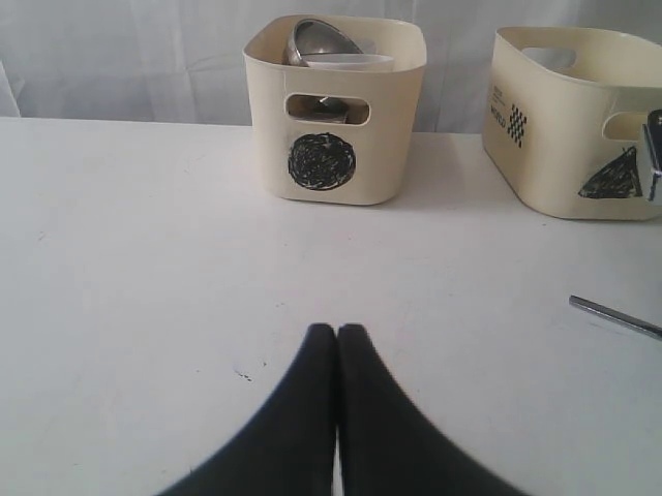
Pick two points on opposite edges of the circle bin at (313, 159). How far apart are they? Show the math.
Actual size ≈ 18.6 cm
Opposite edges: (250, 104), (414, 114)
Size in the image = sqrt((414 - 250)^2 + (114 - 104)^2) = 164 px
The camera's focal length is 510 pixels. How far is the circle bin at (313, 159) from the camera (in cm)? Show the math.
Depth = focal length * actual size / size in the image = 510 * 18.6 / 164 = 57.8 cm
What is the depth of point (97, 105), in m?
0.918
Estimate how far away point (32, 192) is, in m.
0.613
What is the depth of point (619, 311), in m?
0.443
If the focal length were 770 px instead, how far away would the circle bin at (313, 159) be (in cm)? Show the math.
Depth = focal length * actual size / size in the image = 770 * 18.6 / 164 = 87.3 cm
